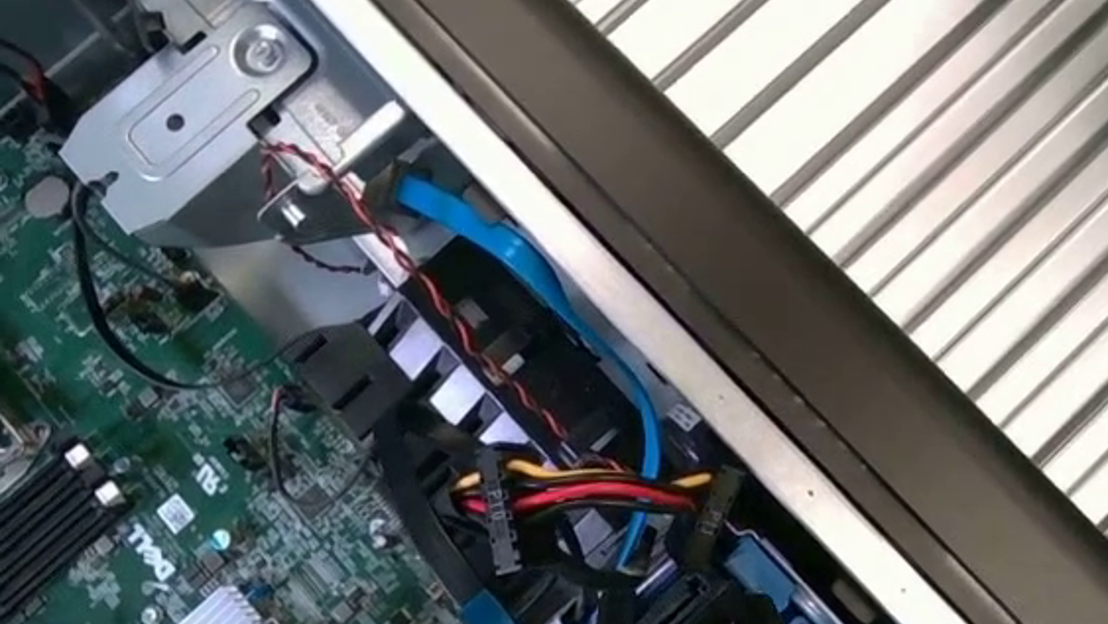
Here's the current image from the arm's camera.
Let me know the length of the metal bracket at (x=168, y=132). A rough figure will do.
8 cm

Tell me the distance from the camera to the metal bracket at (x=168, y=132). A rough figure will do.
26 cm

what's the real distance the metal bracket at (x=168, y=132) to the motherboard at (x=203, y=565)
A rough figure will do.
17 cm

